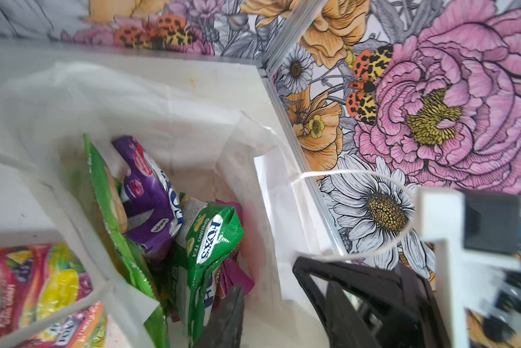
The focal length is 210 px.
1. With y measured upward from the image's bottom edge, is the y of the green packet at x=134, y=272 less than the y of the purple packet at x=147, y=193?
yes
2. If the purple packet at x=147, y=193 were pushed to the right in the image, would it end up nearer the photo's centre?
yes
3. Scanning the gripper left-to-right across the camera view, does it line up with the purple packet at x=147, y=193 before or after crossing where it is now?
before
